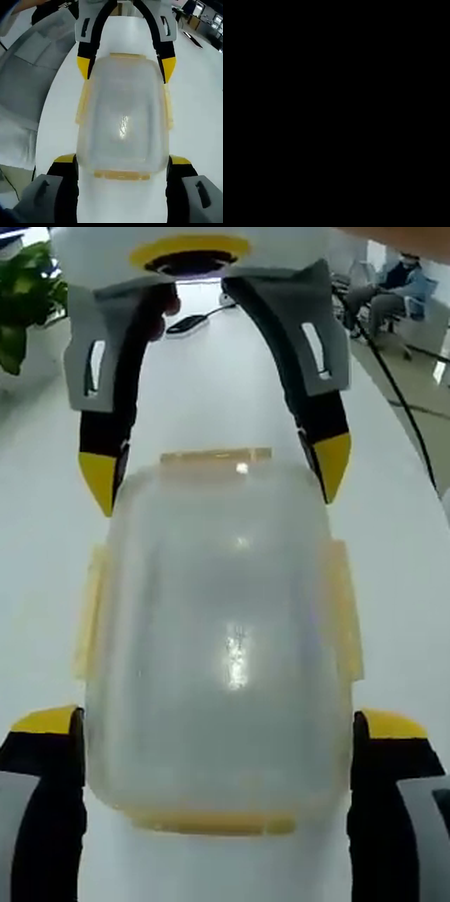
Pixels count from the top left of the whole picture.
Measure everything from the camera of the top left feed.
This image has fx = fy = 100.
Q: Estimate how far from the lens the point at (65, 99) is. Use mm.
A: The camera is 205 mm from the point at (65, 99).
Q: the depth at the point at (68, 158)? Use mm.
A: It's 88 mm away.
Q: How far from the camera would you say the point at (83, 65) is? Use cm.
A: Around 12.5 cm.
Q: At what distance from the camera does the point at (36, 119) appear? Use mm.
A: Depth: 196 mm.
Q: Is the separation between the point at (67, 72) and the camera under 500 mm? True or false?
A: true
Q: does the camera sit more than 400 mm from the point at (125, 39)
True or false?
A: false
